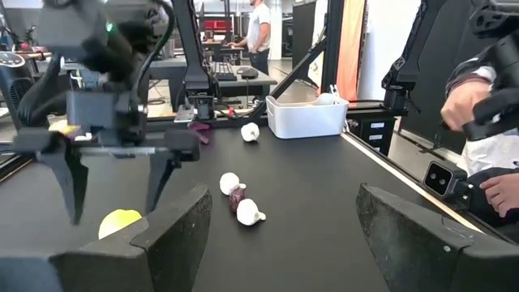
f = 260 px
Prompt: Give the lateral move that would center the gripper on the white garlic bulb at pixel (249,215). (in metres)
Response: 0.027 meters to the left

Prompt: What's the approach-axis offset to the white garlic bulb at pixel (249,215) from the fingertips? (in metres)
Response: Approx. 0.200 meters

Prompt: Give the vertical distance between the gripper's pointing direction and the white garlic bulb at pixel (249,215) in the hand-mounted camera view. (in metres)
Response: 0.146 meters down

